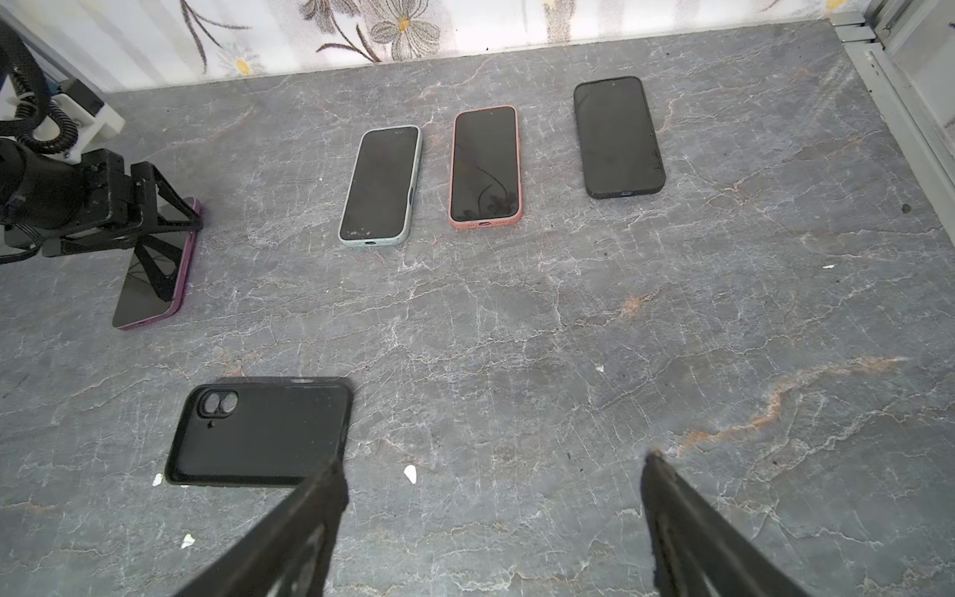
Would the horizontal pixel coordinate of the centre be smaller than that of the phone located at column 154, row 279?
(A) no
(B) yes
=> A
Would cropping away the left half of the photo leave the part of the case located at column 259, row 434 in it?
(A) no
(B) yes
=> A
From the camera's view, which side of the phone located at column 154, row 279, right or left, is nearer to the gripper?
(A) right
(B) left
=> A
